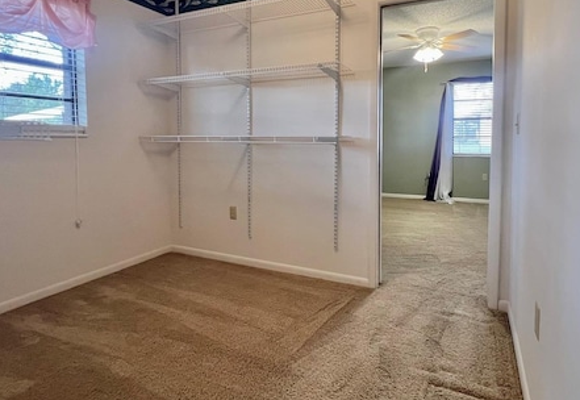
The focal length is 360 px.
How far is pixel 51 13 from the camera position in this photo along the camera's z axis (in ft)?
7.97

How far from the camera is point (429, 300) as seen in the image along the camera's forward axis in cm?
232

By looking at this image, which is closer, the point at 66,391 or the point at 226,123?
the point at 66,391

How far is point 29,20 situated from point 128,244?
1729 mm

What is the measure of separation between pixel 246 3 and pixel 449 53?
386 cm

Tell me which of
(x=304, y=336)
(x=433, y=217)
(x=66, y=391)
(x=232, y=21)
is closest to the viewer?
(x=66, y=391)

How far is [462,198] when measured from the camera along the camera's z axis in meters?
6.00

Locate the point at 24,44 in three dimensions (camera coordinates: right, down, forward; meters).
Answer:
(-1.67, -1.01, 2.45)

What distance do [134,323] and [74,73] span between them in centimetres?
183

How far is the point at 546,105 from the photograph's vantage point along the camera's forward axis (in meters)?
1.15

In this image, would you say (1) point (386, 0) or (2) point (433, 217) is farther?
(2) point (433, 217)

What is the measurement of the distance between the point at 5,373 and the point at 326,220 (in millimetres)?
1922

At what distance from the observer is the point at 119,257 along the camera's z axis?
315cm

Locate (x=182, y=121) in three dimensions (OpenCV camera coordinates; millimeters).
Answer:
(-973, -733, 3401)

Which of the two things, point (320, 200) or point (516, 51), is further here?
point (320, 200)

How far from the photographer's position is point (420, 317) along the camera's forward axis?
211 cm

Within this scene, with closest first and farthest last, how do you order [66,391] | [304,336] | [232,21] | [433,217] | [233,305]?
[66,391], [304,336], [233,305], [232,21], [433,217]

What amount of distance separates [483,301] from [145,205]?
2824mm

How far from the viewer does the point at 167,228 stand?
358 cm

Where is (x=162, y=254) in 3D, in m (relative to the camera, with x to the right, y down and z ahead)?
(-1.16, 0.50, 3.51)

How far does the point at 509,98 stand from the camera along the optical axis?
1.98 m

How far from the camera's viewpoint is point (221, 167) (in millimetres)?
3229

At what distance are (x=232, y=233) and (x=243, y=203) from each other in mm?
308
